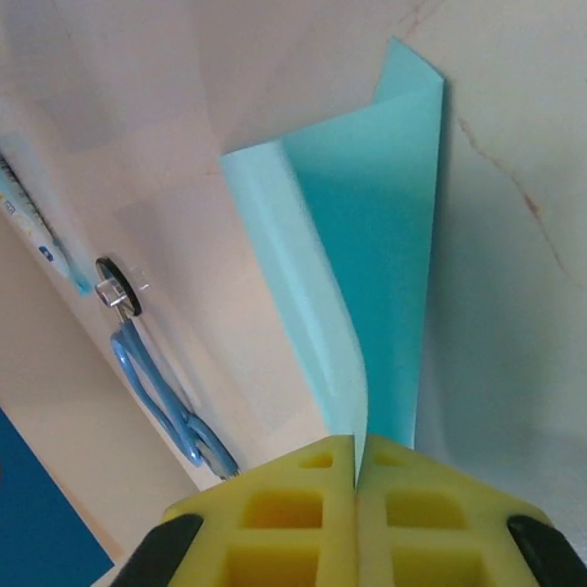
The blue stethoscope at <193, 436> sits 39.6 cm from the camera.
The sideways and vertical offset from the gripper's axis to the paper at <335, 197> is 0.4 cm left and 4.3 cm up.
The approach-axis offset between the TCP and the paper at <335, 197> is 2.9 cm.
Measured left/right from the fingertips, the blue stethoscope sits 12.9 cm left.
